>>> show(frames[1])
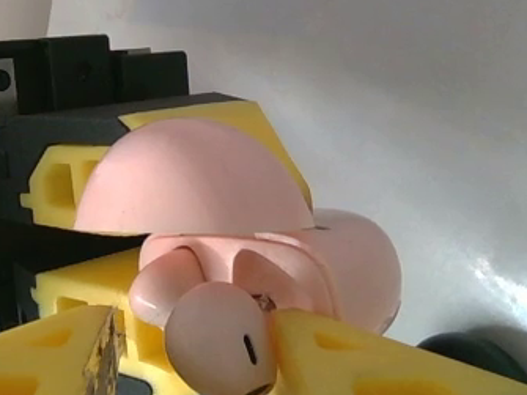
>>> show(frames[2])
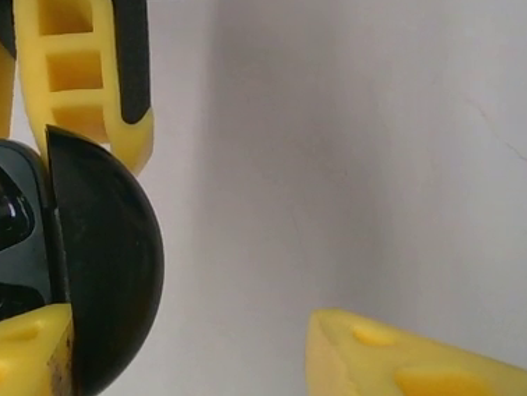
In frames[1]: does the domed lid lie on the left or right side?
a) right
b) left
b
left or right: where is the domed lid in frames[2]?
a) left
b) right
a
